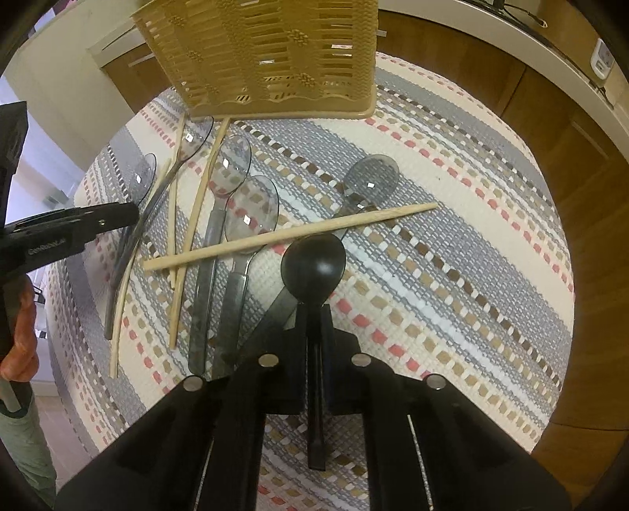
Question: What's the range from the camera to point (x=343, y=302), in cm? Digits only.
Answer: 13.3

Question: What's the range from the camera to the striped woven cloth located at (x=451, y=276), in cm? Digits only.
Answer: 13.0

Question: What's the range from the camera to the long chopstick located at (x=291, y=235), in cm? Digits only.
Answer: 14.3

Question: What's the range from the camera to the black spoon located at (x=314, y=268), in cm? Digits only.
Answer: 12.7

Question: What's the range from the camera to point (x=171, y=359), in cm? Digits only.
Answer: 13.1

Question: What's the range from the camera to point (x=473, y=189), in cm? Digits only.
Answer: 14.7

